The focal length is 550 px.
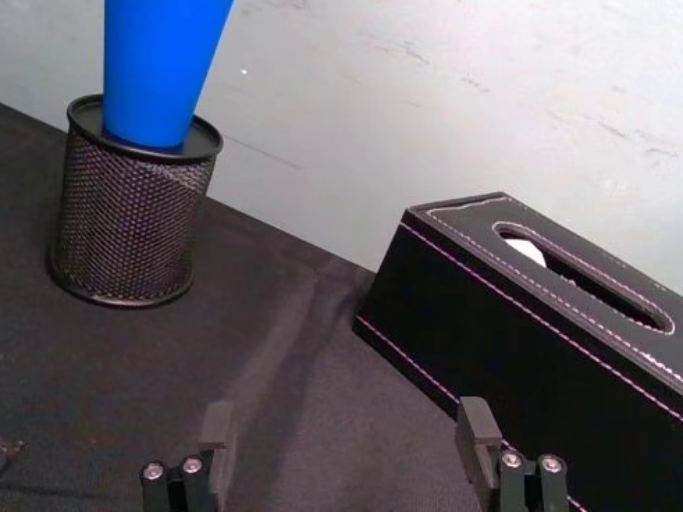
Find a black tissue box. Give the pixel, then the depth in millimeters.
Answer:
(558, 340), 275 millimeters

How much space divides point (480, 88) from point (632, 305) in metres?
0.348

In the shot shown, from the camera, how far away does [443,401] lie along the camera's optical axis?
327mm

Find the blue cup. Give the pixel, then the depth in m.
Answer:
[160,45], 0.245 m

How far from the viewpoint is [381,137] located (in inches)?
25.70

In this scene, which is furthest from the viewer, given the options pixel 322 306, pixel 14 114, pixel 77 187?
pixel 14 114

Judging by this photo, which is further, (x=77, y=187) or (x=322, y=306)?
(x=322, y=306)

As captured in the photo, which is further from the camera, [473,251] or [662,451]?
[473,251]

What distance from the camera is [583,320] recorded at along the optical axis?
27.2cm

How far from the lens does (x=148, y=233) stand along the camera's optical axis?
28.6cm

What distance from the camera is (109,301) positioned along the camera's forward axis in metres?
0.300

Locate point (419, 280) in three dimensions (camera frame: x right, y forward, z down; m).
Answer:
(0.045, 0.324, 0.014)

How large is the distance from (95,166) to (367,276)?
0.227 m

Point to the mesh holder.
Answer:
[134,206]

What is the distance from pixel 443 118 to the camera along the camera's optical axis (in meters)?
0.624

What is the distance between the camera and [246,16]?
2.096ft

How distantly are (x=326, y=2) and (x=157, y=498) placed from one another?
590 millimetres

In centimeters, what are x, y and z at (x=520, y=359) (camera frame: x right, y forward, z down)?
(9.2, 29.0, 5.3)

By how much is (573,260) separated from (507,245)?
49 millimetres

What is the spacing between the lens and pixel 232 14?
2.111ft
